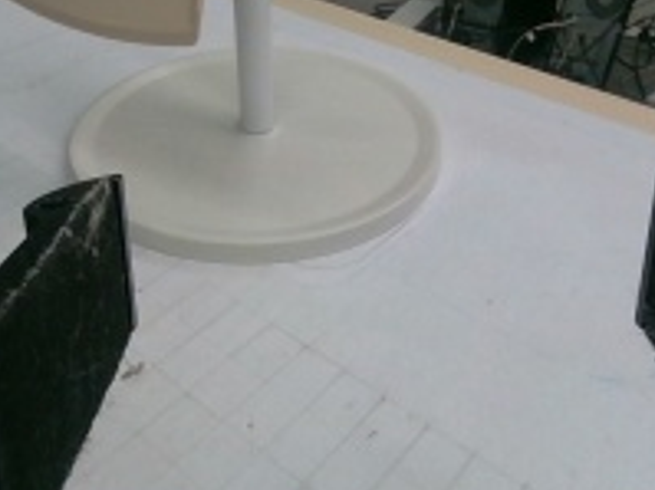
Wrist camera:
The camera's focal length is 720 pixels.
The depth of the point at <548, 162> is 40.3 cm.
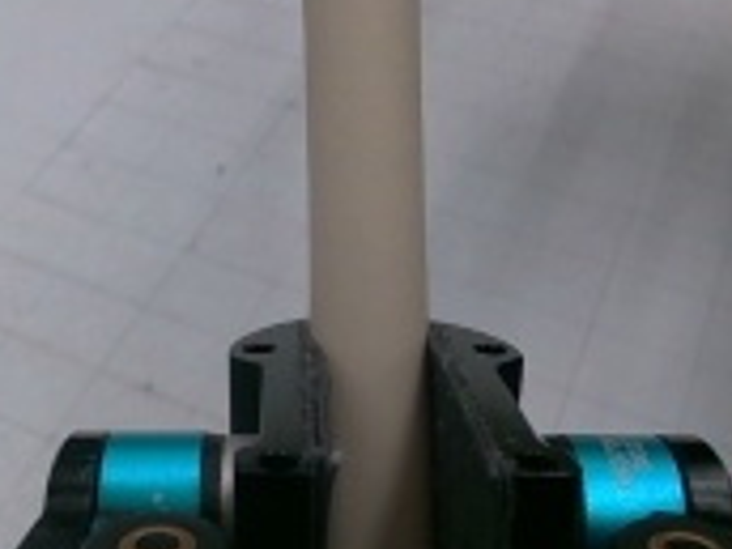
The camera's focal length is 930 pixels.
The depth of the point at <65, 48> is 27.1 cm.
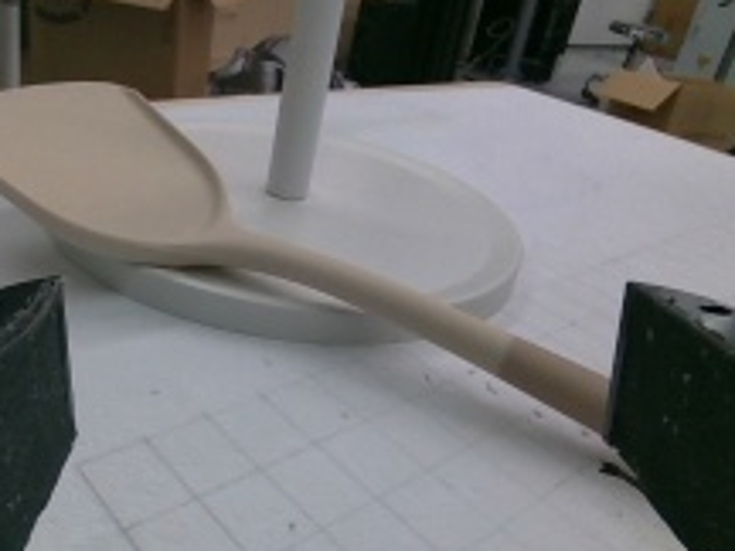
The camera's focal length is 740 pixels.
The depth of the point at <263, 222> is 29.7 cm.
